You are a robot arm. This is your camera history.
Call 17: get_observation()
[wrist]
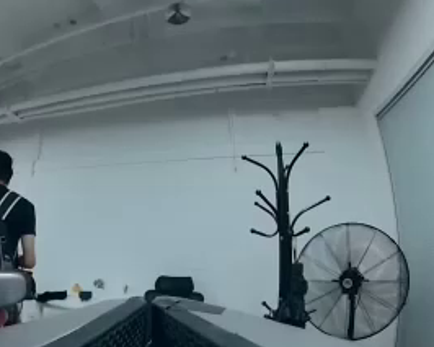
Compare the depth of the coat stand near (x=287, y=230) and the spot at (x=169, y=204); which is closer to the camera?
the coat stand near (x=287, y=230)

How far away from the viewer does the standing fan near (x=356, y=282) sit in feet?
around 5.0 feet

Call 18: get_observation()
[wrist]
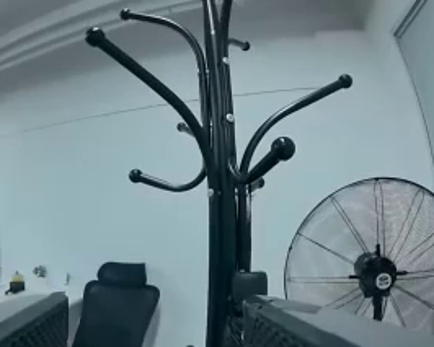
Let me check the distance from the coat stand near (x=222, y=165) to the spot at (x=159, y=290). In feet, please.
around 4.2 feet

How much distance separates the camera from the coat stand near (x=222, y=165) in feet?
around 1.0 feet

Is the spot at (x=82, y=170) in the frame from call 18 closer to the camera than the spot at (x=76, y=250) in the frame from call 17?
yes

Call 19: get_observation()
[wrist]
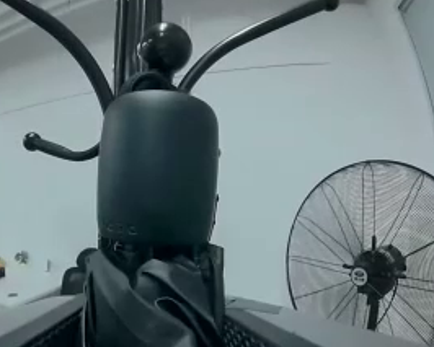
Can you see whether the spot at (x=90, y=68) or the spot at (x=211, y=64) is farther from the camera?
the spot at (x=211, y=64)

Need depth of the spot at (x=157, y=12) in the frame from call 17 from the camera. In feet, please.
around 7.1 feet

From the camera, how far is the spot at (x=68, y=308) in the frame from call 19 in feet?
around 0.3 feet

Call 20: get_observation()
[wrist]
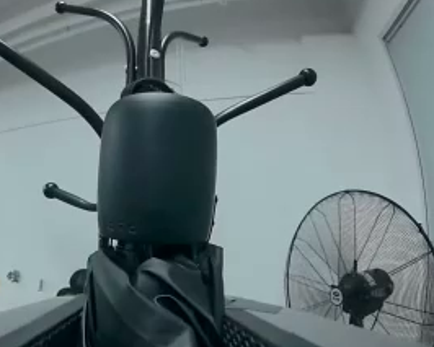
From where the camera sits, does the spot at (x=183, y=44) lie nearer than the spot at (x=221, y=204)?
no

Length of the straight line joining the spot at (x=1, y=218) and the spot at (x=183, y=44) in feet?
around 6.6 feet

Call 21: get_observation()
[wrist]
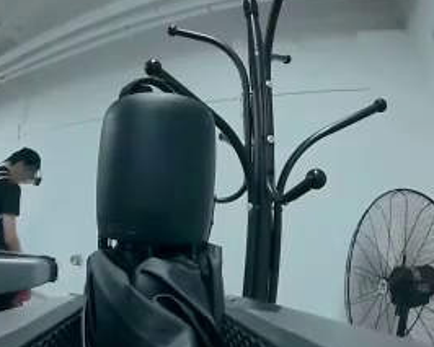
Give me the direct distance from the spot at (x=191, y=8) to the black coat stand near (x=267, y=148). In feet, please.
around 5.2 feet

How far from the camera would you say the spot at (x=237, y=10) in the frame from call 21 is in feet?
around 6.1 feet

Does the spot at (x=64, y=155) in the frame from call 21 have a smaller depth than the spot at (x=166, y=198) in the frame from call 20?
no

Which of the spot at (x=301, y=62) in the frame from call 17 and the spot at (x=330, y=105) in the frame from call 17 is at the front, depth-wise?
the spot at (x=301, y=62) in the frame from call 17

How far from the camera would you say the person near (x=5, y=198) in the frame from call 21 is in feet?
around 4.0 feet

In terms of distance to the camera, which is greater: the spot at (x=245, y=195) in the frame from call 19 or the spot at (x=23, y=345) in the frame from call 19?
the spot at (x=245, y=195) in the frame from call 19

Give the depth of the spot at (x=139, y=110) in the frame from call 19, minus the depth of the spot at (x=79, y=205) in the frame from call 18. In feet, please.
-4.9 feet

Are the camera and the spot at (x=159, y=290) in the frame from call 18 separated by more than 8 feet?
no

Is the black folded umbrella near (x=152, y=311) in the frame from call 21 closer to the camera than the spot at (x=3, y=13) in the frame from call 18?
yes

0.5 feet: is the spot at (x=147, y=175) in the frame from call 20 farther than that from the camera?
no

